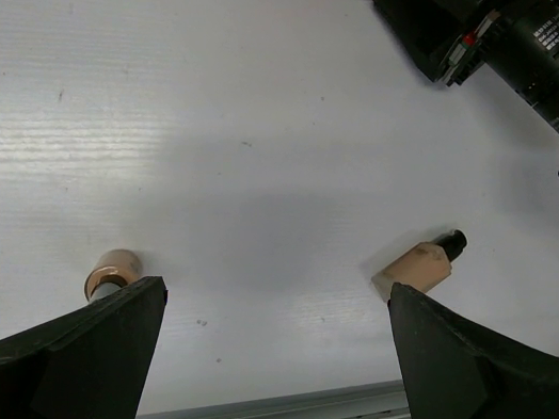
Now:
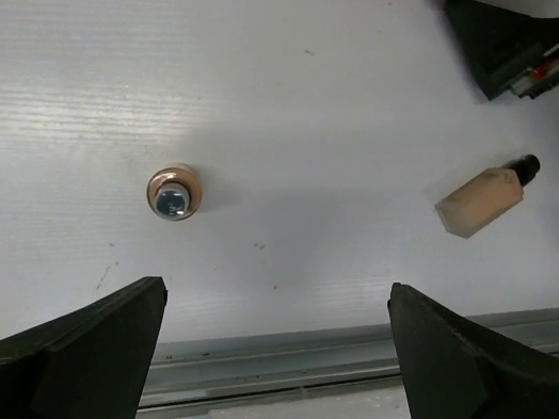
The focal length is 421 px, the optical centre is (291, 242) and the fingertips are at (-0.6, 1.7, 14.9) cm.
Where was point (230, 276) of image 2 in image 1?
[175, 352]
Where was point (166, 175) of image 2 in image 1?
[105, 270]
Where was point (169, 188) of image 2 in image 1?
[106, 287]
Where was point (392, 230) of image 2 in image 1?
[330, 304]
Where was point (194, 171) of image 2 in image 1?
[136, 258]
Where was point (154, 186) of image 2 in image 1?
[91, 283]
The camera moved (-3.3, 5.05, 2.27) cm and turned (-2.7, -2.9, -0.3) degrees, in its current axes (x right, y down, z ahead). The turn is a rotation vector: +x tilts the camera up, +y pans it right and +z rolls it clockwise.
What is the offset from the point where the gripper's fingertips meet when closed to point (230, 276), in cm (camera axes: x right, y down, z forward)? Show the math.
Same point in image 1: (175, 352)
Lens distortion: small
Corrected for the turn = (175, 352) rotated by (2.7, 2.9, 0.3) degrees = (198, 329)
Shift in y = 329 - 276 = 53 px
Pixels from centre = 329 - 242 = 87 px
Depth = (focal length × move down - pixels from centre × move ahead) / shift = (421 × 5.05 - 87 × 2.27) / 53 = (2126.05 - 197.49) / 53 = 1928.56 / 53 = 36.4 cm
Right of the camera = (x - centre x) × depth / focal length = (230 - 291) × 36.4 / 421 = -5.3 cm
Down from the camera = (y - centre y) × depth / focal length = (276 - 242) × 36.4 / 421 = 2.9 cm
From the fingertips = (right, down, depth) - fingertips = (-5.3, 2.9, 36.4) - (-0.6, 1.7, 14.9) = (-4.7, 1.2, 21.5) cm
Would closing now pinch that exact spot? no
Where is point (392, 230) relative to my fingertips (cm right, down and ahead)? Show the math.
Same point in image 1: (330, 304)
Lens distortion: small
Corrected for the turn = (330, 304) rotated by (2.7, 2.9, 0.3) degrees = (351, 284)
Shift in y = 284 - 230 = 54 px
Pixels from centre = 284 - 242 = 42 px
Depth = (focal length × move down - pixels from centre × move ahead) / shift = (421 × 5.05 - 42 × 2.27) / 54 = (2126.05 - 95.34) / 54 = 2030.71 / 54 = 37.6 cm
Right of the camera = (x - centre x) × depth / focal length = (392 - 291) × 37.6 / 421 = 9.0 cm
Down from the camera = (y - centre y) × depth / focal length = (230 - 242) × 37.6 / 421 = -1.1 cm
From the fingertips = (right, down, depth) - fingertips = (9.0, -1.1, 37.6) - (-0.6, 1.7, 14.9) = (9.6, -2.8, 22.7) cm
Would closing now pinch that exact spot? no
